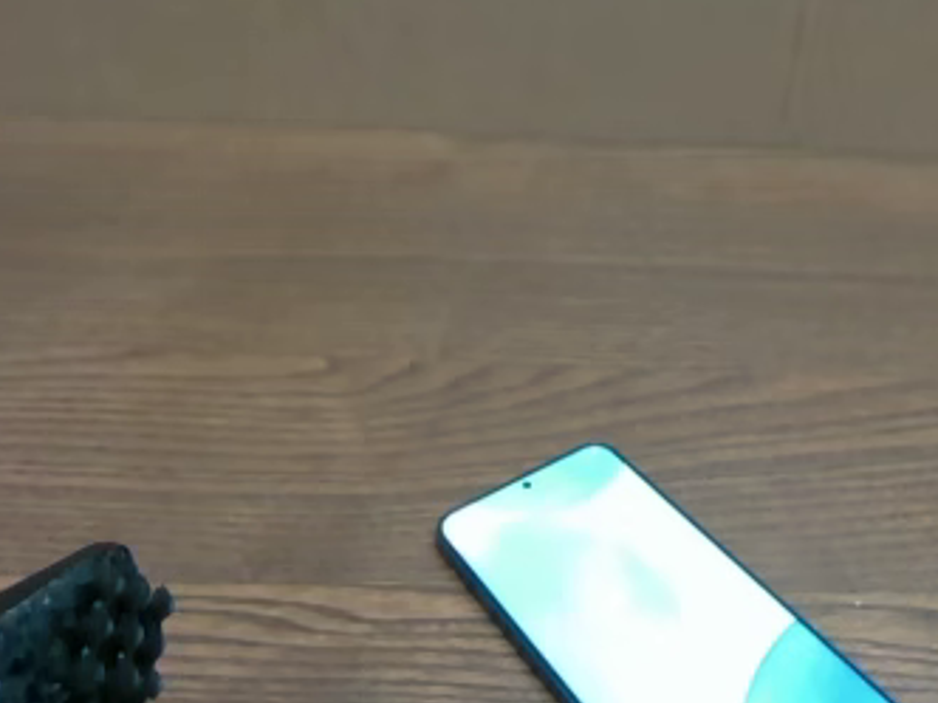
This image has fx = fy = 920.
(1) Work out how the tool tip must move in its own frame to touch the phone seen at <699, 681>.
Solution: Right 0.031 m, down 0.152 m, forward 0.114 m
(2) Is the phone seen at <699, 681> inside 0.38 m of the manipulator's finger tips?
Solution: Yep
